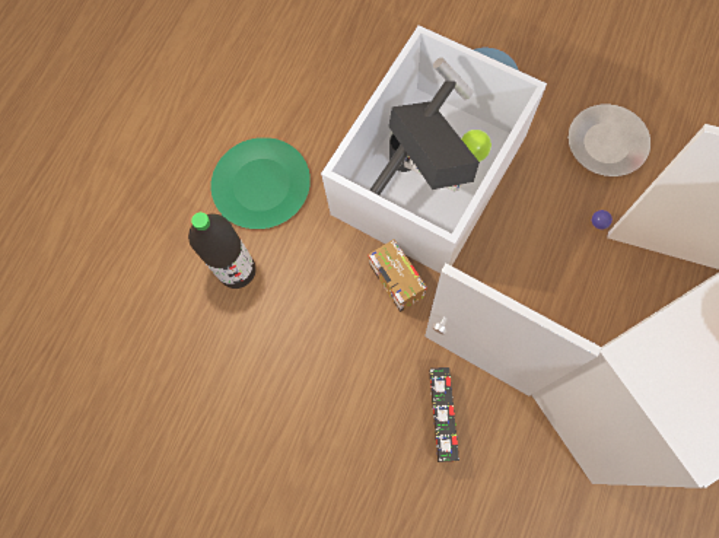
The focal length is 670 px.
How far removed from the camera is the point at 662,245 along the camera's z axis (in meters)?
1.437

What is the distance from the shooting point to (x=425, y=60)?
1498mm

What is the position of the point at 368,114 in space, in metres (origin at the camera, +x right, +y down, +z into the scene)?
(0.018, -0.318, 1.364)

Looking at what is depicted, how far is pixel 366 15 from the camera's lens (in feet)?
5.563

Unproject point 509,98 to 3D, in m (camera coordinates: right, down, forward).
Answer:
(0.328, -0.373, 1.454)

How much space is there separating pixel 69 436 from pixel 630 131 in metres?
1.429

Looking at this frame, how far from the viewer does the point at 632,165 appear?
1.525 metres

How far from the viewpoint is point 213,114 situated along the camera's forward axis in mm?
1629

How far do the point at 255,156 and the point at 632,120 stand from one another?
0.889 metres

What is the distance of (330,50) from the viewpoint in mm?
1669

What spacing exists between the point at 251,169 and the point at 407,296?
1.633 feet

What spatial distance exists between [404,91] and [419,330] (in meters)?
0.550

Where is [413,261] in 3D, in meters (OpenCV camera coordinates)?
(0.121, -0.017, 1.495)

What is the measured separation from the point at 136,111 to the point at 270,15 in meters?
0.424

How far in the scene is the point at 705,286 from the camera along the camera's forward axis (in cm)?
95.6

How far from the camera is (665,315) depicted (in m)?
0.946

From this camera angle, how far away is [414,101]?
63.48 inches

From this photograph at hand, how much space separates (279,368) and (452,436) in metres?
0.392

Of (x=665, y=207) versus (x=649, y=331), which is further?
(x=665, y=207)
